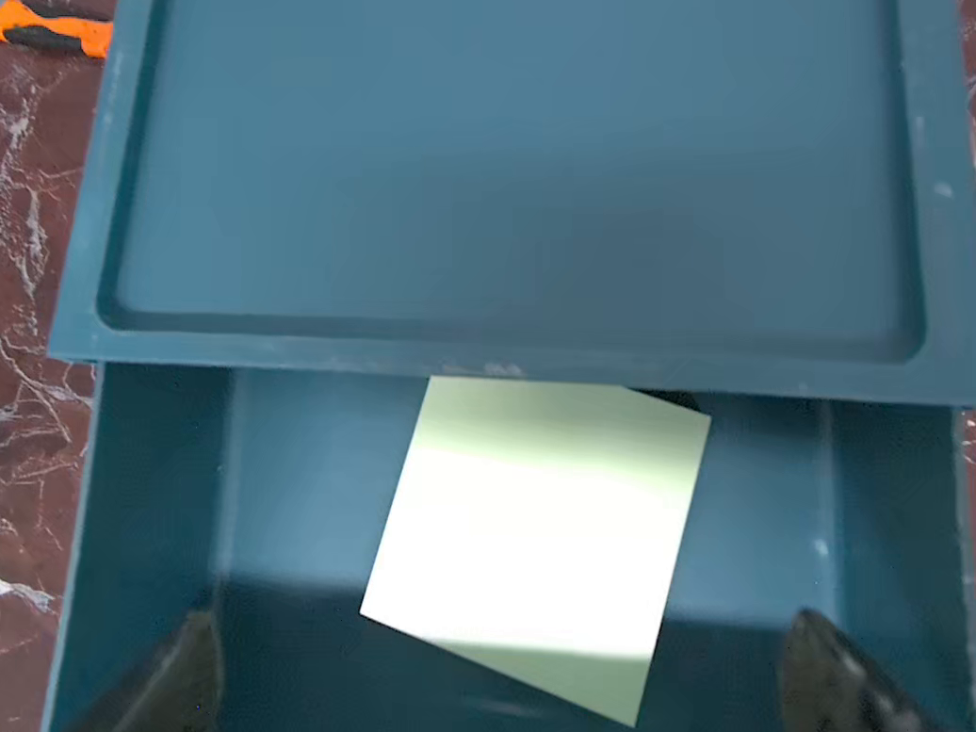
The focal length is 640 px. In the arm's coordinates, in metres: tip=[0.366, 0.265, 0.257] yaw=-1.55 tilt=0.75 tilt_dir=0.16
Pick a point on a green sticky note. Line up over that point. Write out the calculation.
Green sticky note: pixel (546, 480)
Going straight down, the gripper lands at: (536, 577)
Error right in the image ≈ 0.002 m
Error up in the image ≈ 0.022 m
Image right, in the arm's axes = (cos(yaw), sin(yaw)) = (cos(-1.55), sin(-1.55)) = (0.021, -1.000)
Image up, in the arm's axes = (-sin(yaw), cos(yaw)) = (1.000, 0.021)
Move = error right * image right + error up * image up = 0.002 * (0.021, -1.000) + 0.022 * (1.000, 0.021) = (0.022, -0.002) m
New position = tip + move = (0.366, 0.265) + (0.022, -0.002) = (0.388, 0.263) m
Distance to move = sqrt(0.022^2 + (-0.002)^2) = 0.022 m
Lined up before the move (within 0.02 m)? 0.022 >= 0.02, so no
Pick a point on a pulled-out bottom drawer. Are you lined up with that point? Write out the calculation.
Pulled-out bottom drawer: pixel (245, 468)
Going straight down, the gripper lands at: (536, 577)
Error right in the image ≈ -0.092 m
Error up in the image ≈ 0.025 m
Image right, in the arm's axes = (cos(yaw), sin(yaw)) = (cos(-1.55), sin(-1.55)) = (0.021, -1.000)
Image up, in the arm's axes = (-sin(yaw), cos(yaw)) = (1.000, 0.021)
Move = error right * image right + error up * image up = -0.092 * (0.021, -1.000) + 0.025 * (1.000, 0.021) = (0.023, 0.093) m
New position = tip + move = (0.366, 0.265) + (0.023, 0.093) = (0.389, 0.358) m
Distance to move = sqrt(0.023^2 + 0.093^2) = 0.096 m
Lined up (within 0.02 m)? 0.096 >= 0.02, so no
